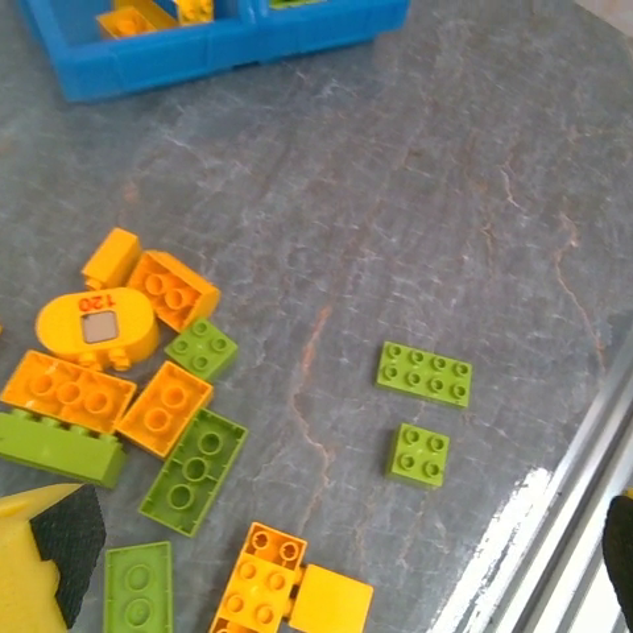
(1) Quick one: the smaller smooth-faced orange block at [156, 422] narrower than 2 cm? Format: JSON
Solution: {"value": false}
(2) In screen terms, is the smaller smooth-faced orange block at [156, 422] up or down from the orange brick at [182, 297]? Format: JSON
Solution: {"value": "down"}
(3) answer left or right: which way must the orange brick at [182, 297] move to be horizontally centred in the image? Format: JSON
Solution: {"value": "right"}
